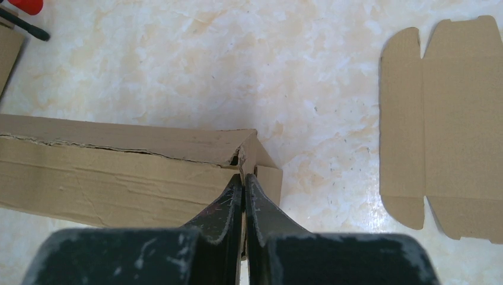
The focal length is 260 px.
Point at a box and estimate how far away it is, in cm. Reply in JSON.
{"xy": [442, 87], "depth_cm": 31.3}
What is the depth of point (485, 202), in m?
0.289
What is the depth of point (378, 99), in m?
0.329
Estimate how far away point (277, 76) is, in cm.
36.1
